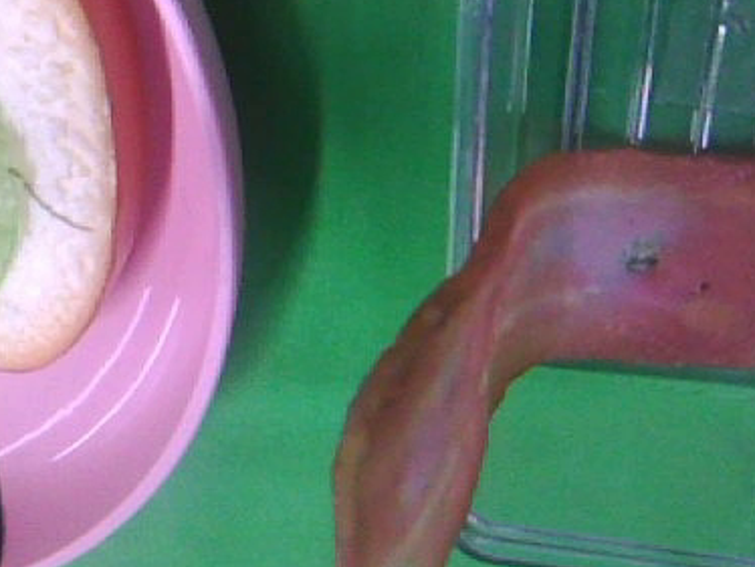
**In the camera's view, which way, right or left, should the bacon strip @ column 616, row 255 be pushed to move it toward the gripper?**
left

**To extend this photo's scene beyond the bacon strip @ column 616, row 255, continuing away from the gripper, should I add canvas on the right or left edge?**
right

